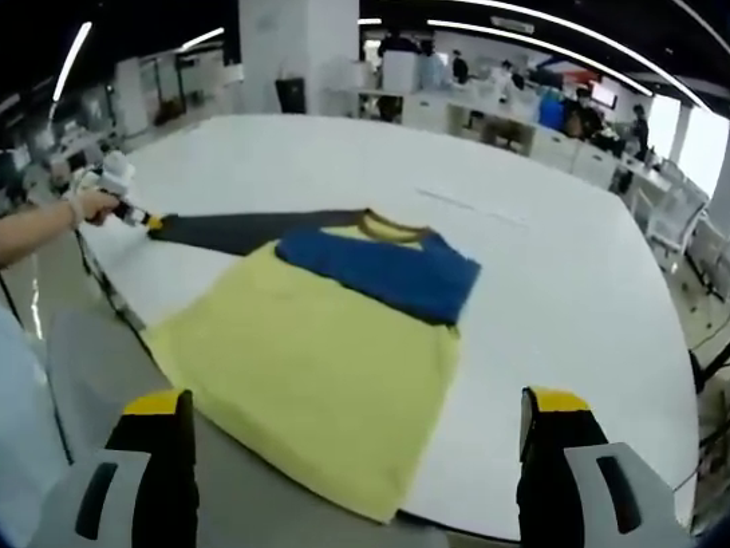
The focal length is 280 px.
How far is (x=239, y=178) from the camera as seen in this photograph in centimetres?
68.8

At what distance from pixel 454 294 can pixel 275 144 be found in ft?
2.815

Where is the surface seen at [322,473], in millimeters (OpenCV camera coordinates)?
(-38, 188, 216)

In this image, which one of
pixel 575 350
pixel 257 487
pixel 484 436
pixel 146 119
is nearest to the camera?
pixel 257 487

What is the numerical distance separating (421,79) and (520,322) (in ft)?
9.365

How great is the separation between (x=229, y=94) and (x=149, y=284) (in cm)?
350.5

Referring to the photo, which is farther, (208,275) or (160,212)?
(160,212)

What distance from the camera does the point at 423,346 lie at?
0.330 m

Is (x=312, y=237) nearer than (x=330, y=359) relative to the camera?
No

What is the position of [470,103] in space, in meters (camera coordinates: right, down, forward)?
(0.907, -1.427, 1.966)

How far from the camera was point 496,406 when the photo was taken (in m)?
0.269

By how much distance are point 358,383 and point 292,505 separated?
151mm

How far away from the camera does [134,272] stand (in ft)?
1.334

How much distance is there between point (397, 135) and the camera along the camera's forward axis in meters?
0.999

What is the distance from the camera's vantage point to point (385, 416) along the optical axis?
0.869 ft

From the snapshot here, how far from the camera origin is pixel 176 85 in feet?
14.426

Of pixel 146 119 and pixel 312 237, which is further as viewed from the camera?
pixel 146 119

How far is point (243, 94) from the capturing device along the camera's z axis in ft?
8.830

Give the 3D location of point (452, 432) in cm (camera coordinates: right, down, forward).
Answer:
(9.1, 16.4, 25.1)

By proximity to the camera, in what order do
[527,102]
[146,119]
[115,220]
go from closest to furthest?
[115,220]
[527,102]
[146,119]

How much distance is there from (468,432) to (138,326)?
0.461 metres

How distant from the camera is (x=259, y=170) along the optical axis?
0.724m

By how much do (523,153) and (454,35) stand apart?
575.9 cm
